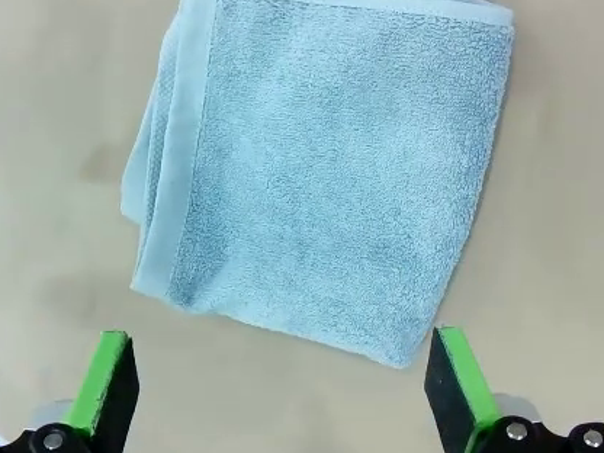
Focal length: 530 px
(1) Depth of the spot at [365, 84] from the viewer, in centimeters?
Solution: about 24.8 centimeters
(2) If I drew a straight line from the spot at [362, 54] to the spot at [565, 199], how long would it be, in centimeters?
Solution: about 12.1 centimeters
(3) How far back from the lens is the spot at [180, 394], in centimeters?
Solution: about 35.4 centimeters
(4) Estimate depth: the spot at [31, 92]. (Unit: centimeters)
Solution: about 32.7 centimeters
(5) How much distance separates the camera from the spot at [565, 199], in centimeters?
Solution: about 23.2 centimeters
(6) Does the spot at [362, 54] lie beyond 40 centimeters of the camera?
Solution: no
